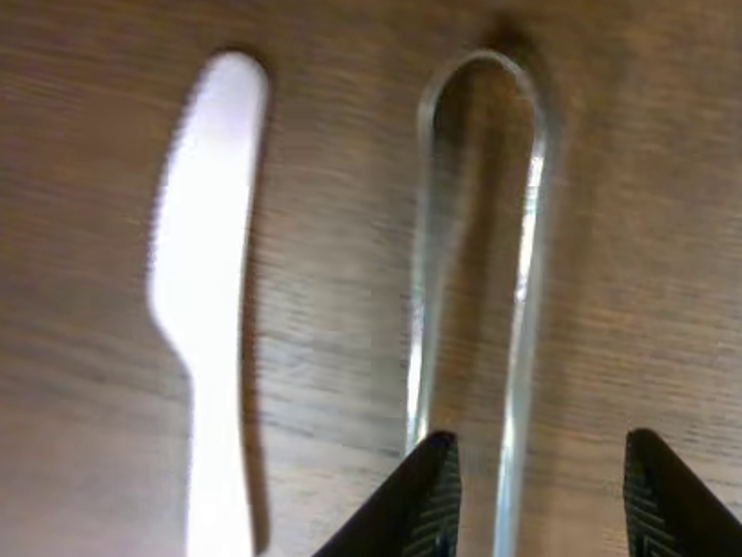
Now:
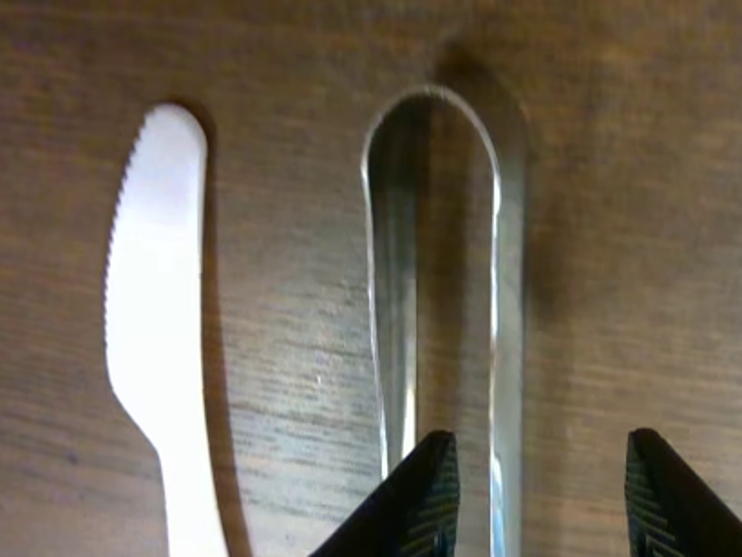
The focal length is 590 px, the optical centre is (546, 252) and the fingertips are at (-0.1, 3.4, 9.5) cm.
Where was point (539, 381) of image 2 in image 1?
[545, 322]
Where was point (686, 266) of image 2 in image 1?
[681, 222]
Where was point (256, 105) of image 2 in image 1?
[312, 56]
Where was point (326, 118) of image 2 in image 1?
[376, 72]
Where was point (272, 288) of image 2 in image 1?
[311, 226]
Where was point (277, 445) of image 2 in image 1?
[299, 372]
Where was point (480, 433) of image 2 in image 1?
[492, 367]
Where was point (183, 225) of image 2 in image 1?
[236, 166]
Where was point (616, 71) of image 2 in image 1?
[636, 48]
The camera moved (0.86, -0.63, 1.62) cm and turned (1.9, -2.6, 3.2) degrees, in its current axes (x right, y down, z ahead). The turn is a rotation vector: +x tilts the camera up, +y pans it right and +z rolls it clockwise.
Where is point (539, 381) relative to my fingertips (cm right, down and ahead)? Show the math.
In image 1: (545, 322)
Lens distortion: small
Corrected for the turn = (545, 322) rotated by (-1.9, 2.6, -3.2) degrees = (576, 341)
Shift in y = 341 - 381 = -40 px
Pixels from centre = 341 - 252 = 89 px
Depth = (focal length × move down - pixels from centre × move ahead) / shift = (590 × (-0.63) - 89 × 1.62) / (-40) = (-371.7 - 144.18) / (-40) = -515.88 / (-40) = 12.9 cm
Right of the camera = (x - centre x) × depth / focal length = (539 - 546) × 12.9 / 590 = -0.2 cm
Down from the camera = (y - centre y) × depth / focal length = (381 - 252) × 12.9 / 590 = 2.8 cm
Offset = (right, down, depth) - fingertips = (-0.2, 2.8, 12.9) - (-0.1, 3.4, 9.5) = (-0.1, -0.6, 3.4) cm
Is that point where the fingertips would close? no
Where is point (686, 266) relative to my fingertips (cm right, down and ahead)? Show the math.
In image 1: (681, 222)
Lens distortion: small
Corrected for the turn = (681, 222) rotated by (-1.9, 2.6, -3.2) degrees = (708, 233)
Shift in y = 233 - 266 = -33 px
Pixels from centre = 233 - 252 = -19 px
Depth = (focal length × move down - pixels from centre × move ahead) / shift = (590 × (-0.63) - (-19) × 1.62) / (-33) = (-371.7 - (-30.78)) / (-33) = -340.92 / (-33) = 10.3 cm
Right of the camera = (x - centre x) × depth / focal length = (686 - 546) × 10.3 / 590 = 2.4 cm
Down from the camera = (y - centre y) × depth / focal length = (266 - 252) × 10.3 / 590 = 0.2 cm
Offset = (right, down, depth) - fingertips = (2.4, 0.2, 10.3) - (-0.1, 3.4, 9.5) = (2.5, -3.2, 0.8) cm
Is that point where the fingertips would close? no
